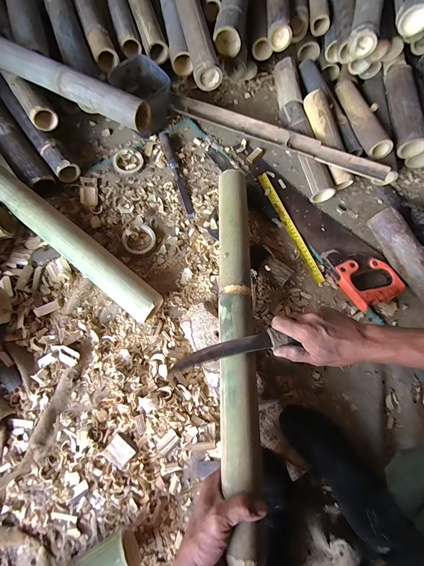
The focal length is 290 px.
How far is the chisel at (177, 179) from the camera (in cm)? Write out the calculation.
Endpoints: (161, 132), (193, 217)
Real span ≈ 21.9 cm
Span in the image = √((193 − 161)² + (217 − 132)²) = 91 px
Depth = focal length × real span ÷ span in the image = 290 × 21.9 ÷ 91 = 69.8 cm
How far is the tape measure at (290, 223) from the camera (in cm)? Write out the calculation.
Endpoints: (260, 175), (322, 284)
Real span ≈ 29.1 cm
Span in the image = √((322 − 260)² + (284 − 175)²) = 125 px
Depth = focal length × real span ÷ span in the image = 290 × 29.1 ÷ 125 = 67.5 cm
